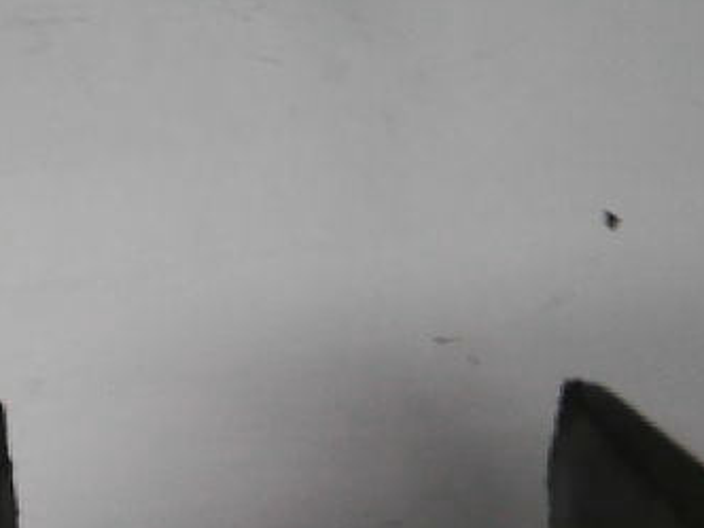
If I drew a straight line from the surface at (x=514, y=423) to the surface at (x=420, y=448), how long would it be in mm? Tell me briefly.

approx 26mm

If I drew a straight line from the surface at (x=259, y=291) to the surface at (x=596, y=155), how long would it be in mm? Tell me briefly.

approx 103mm

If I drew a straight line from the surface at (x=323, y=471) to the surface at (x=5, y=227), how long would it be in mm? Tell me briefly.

approx 105mm

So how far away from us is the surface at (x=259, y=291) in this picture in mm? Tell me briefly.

That's 280mm.

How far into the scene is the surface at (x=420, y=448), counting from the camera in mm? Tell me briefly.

I'd say 283mm.

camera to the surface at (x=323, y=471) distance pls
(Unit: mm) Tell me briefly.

Roughly 277mm.

